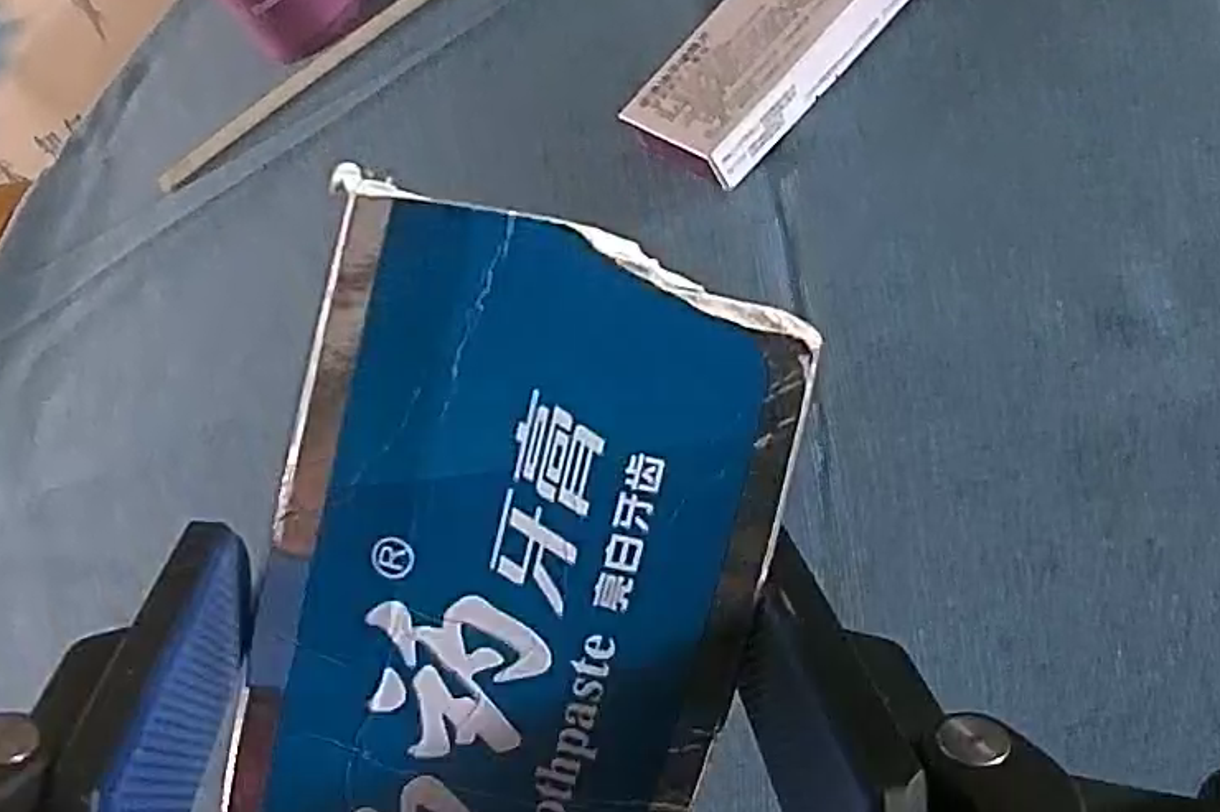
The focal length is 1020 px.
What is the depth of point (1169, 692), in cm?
14.5
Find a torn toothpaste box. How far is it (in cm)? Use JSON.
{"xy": [525, 580], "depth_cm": 10.0}
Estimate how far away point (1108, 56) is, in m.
0.24
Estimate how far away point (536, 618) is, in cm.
10.0
